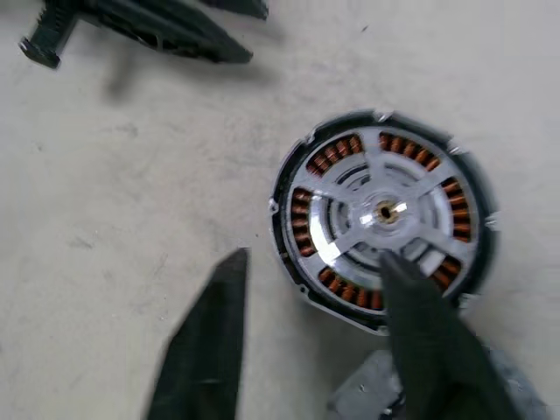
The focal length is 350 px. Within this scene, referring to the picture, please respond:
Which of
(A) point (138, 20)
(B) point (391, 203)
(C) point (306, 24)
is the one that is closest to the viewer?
(B) point (391, 203)

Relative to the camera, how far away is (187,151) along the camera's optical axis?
0.522 feet

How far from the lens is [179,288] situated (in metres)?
0.14

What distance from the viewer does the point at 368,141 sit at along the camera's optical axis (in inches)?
4.63

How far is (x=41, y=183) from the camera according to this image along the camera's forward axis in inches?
6.16

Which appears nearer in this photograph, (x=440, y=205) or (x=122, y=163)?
(x=440, y=205)

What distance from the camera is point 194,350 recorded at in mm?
63

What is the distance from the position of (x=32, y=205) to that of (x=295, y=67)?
139 mm

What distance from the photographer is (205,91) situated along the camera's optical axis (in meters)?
0.17

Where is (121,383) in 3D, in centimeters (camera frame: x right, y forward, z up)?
(-6.0, 13.0, -6.7)

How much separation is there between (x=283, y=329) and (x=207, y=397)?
77 millimetres

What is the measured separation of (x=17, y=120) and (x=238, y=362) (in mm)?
168

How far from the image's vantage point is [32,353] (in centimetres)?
13.4

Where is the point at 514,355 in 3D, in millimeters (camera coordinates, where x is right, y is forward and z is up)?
(88, 127, -55)

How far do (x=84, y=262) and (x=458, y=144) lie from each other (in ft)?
0.57

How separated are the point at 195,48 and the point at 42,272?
0.12m

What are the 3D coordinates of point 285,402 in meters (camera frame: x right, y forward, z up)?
(0.003, 0.125, -0.071)

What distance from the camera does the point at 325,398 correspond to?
0.12 meters

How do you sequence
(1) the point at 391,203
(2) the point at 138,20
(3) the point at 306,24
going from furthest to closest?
(3) the point at 306,24
(2) the point at 138,20
(1) the point at 391,203

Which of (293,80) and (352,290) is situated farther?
(293,80)

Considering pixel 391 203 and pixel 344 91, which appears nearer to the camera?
pixel 391 203

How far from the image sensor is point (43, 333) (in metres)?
0.14

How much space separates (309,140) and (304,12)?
9.5 centimetres
